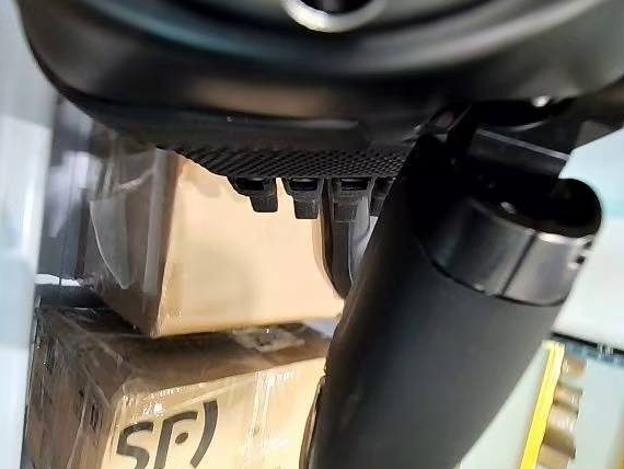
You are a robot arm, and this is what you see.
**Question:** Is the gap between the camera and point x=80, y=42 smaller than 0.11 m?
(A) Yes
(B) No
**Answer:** (A) Yes

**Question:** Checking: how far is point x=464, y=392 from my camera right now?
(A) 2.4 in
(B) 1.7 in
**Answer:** (A) 2.4 in

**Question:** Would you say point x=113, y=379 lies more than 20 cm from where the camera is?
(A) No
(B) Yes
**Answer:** (B) Yes

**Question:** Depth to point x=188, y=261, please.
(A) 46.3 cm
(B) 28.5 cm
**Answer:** (B) 28.5 cm

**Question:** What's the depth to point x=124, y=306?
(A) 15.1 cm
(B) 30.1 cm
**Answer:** (B) 30.1 cm

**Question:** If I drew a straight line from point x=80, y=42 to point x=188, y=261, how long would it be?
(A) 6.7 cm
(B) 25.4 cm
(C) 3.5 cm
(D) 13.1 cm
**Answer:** (B) 25.4 cm

